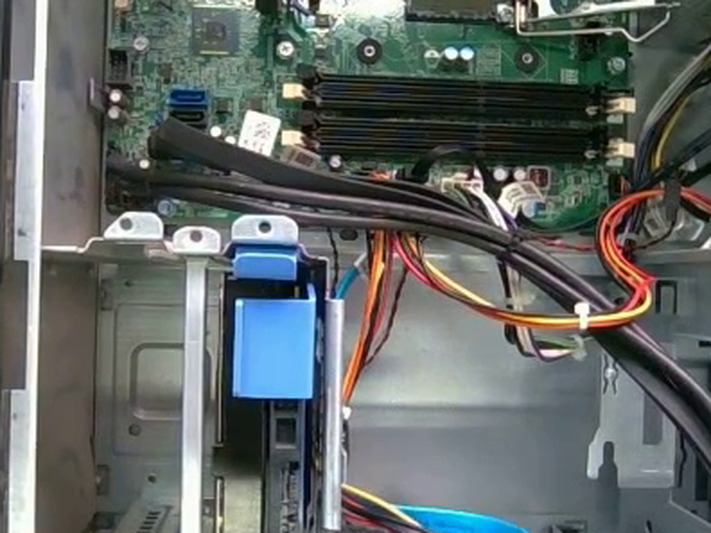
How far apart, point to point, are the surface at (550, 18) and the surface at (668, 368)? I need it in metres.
0.174 metres
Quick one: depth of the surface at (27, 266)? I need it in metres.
0.173 metres
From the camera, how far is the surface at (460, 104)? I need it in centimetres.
33.4 centimetres
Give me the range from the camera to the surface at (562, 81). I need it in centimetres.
34.4 centimetres
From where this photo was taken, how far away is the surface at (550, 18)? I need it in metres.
0.335 metres
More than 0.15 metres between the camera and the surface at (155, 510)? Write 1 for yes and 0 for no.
1
